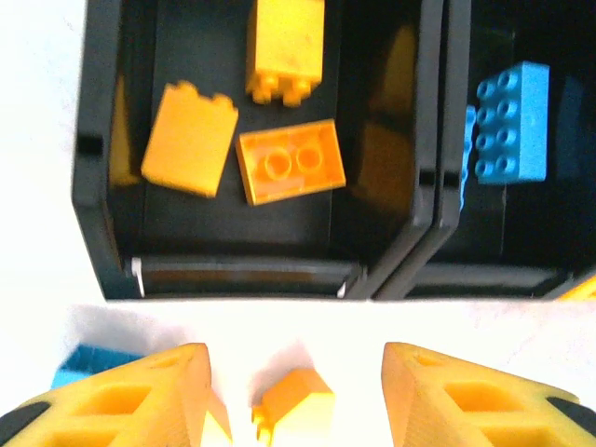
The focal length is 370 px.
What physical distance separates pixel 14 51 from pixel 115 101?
0.105 m

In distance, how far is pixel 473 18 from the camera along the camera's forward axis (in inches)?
8.63

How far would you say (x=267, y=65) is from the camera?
0.525ft

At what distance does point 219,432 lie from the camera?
0.533 feet

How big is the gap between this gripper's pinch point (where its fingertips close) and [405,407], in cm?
2.8

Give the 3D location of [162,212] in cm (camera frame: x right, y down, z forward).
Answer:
(-6.5, -0.6, 18.2)

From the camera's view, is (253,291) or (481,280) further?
(481,280)

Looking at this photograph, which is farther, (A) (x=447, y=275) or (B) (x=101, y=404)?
(A) (x=447, y=275)

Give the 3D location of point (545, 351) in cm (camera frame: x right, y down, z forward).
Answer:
(17.7, 8.9, 25.3)

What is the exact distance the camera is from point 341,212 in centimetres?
18.9

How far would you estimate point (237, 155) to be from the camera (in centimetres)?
18.1

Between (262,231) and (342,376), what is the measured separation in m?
0.097

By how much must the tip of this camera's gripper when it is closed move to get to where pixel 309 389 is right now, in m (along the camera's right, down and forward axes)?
(0.008, 0.046, 0.086)

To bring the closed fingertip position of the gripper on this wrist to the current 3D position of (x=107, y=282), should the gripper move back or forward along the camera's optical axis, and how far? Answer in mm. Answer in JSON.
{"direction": "forward", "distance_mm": 44}

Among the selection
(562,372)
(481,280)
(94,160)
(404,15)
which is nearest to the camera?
(94,160)

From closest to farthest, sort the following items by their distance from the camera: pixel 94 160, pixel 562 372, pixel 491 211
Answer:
pixel 94 160
pixel 491 211
pixel 562 372

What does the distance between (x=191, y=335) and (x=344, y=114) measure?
0.140 metres

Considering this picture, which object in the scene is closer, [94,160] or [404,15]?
[94,160]

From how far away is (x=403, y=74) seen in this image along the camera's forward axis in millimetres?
138

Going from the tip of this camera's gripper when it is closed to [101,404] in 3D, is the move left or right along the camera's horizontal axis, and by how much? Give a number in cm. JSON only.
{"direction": "left", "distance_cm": 3.7}

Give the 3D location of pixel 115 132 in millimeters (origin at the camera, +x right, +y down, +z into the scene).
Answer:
(-53, -28, 109)

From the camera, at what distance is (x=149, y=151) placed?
14.8 cm

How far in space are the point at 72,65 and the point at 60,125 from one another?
0.095 feet

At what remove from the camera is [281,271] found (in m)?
0.157

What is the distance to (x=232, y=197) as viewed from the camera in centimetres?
19.2

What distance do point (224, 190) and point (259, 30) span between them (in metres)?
0.077
